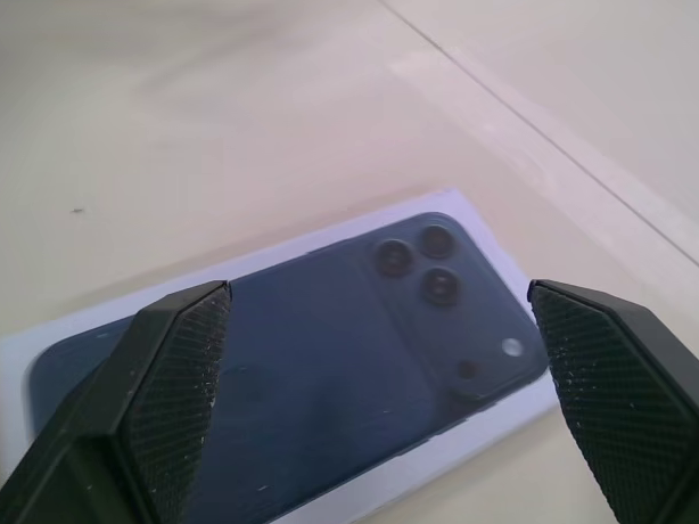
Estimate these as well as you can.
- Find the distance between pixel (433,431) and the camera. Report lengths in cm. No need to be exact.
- About 15 cm.
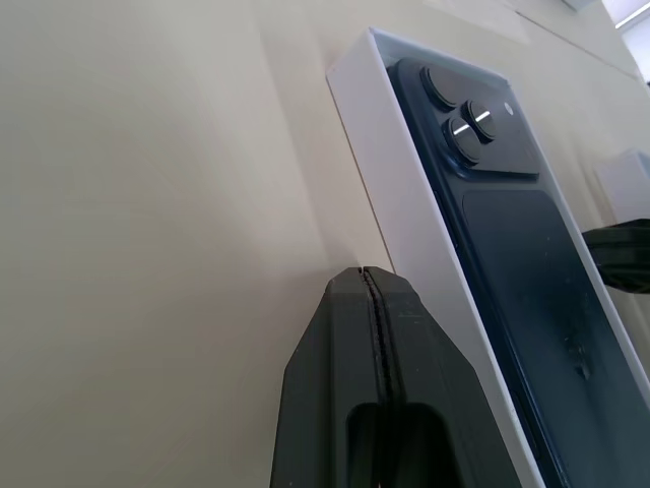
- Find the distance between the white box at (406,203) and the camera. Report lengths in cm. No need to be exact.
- About 11 cm.
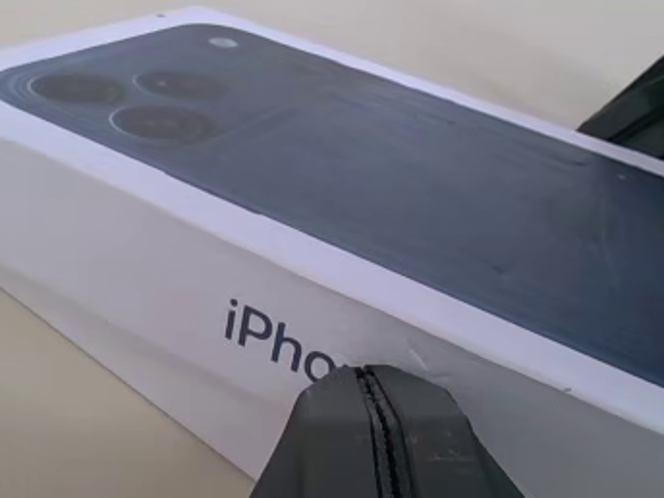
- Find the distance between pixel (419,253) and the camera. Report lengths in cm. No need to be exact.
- About 11 cm.
